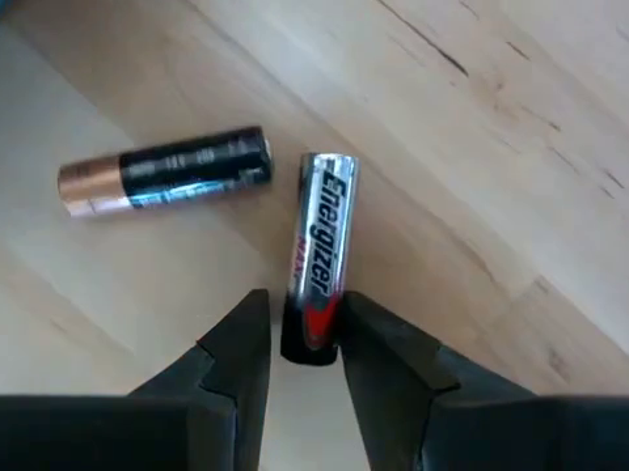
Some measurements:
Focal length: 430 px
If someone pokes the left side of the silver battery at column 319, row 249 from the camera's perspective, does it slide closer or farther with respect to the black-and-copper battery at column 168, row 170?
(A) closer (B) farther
B
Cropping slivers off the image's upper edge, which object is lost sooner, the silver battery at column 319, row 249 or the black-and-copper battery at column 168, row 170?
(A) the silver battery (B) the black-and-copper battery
B
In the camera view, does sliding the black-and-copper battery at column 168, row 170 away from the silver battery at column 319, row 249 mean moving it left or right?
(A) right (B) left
B
